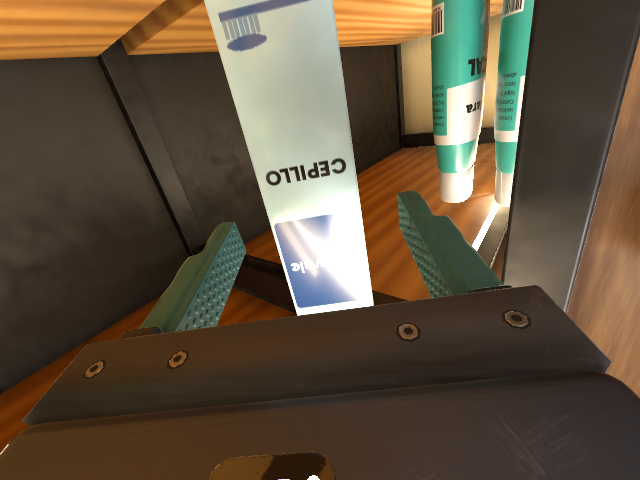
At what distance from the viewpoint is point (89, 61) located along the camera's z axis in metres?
0.31

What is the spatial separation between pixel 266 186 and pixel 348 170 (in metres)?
0.04

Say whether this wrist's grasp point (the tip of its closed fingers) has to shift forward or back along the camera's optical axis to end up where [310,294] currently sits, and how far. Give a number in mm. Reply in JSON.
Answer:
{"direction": "forward", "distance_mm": 24}

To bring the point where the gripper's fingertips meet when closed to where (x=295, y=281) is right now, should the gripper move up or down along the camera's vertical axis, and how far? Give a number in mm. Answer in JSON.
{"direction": "down", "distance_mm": 34}

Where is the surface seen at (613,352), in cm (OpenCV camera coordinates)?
(89.2, 34.2, 86.5)

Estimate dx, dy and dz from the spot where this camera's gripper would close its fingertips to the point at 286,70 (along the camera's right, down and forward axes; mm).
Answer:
(-13, -64, -31)

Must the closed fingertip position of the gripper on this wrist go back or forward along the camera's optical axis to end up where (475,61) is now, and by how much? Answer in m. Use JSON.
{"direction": "forward", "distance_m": 0.083}

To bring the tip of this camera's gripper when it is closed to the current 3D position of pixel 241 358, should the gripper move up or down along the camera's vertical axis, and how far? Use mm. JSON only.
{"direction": "down", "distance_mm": 34}

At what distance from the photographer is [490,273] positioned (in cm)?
8.4

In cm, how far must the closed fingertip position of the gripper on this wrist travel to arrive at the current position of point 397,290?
19.6

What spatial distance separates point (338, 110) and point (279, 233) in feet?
0.23

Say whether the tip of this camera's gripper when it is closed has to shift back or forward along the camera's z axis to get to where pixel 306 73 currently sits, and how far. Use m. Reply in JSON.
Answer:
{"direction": "back", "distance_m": 0.031}

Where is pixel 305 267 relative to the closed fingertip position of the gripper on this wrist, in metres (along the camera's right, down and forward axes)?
(-0.007, 0.025, 0.015)

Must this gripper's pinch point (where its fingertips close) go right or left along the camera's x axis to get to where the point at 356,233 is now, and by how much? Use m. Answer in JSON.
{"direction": "right", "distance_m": 0.022}

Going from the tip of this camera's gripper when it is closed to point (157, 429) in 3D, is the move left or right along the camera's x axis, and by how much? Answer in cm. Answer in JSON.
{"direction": "left", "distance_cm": 2.7}

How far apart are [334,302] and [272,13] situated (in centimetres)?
14.8

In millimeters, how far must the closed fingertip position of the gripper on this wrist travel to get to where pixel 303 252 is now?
20

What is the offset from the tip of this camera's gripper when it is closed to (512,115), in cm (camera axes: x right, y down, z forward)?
(15.5, -9.1, 7.5)

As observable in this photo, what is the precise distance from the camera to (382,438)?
0.139 feet

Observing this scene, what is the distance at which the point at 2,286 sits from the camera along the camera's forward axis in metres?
0.28
